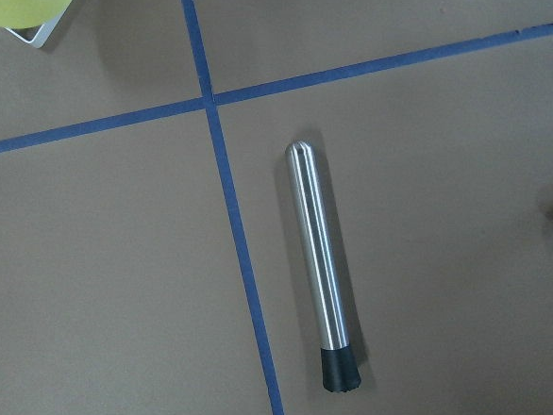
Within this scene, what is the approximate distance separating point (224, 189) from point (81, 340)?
0.589 ft

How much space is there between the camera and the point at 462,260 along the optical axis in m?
0.381

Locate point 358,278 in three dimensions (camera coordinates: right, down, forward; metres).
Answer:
(0.070, 0.061, 0.379)

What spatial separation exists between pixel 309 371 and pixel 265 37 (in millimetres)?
287

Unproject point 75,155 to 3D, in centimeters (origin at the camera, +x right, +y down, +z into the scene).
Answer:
(-16.8, -4.4, 36.3)

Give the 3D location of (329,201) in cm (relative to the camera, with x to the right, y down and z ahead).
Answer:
(4.5, -0.5, 37.4)

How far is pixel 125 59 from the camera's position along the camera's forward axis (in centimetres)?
36.0

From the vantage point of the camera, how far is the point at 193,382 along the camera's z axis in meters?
0.379

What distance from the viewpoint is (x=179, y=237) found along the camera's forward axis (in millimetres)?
371

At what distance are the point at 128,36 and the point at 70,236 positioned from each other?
17.4 centimetres

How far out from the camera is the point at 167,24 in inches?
14.15

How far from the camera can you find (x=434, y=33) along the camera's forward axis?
14.49 inches

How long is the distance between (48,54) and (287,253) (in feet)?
0.846

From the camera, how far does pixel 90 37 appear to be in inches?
14.08

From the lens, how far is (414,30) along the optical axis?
1.205ft

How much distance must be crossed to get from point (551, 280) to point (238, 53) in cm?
33.2

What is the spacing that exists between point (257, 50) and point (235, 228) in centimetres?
15.0

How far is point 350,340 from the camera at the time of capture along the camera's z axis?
1.254ft
